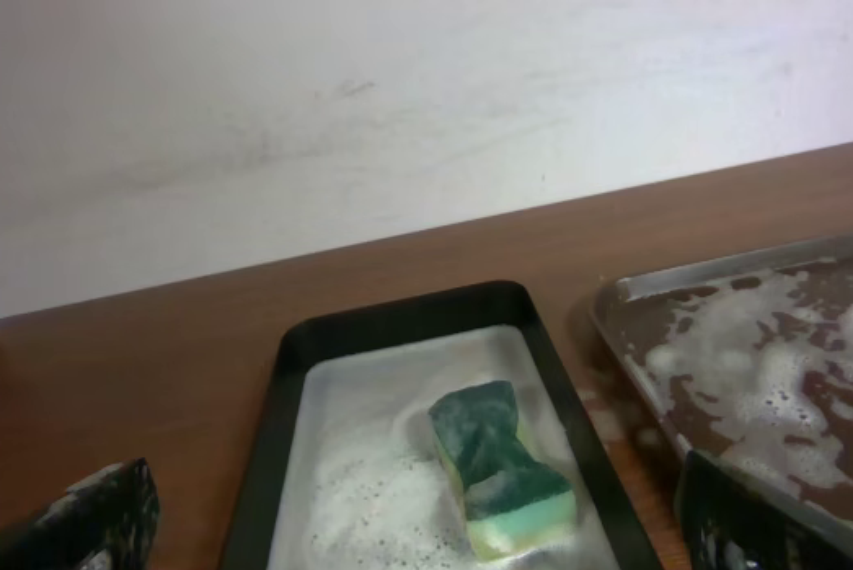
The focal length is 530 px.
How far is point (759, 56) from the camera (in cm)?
55.2
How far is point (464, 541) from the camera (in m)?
0.266
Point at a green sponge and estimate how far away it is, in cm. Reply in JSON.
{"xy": [514, 497], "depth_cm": 24.7}
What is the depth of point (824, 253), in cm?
41.3
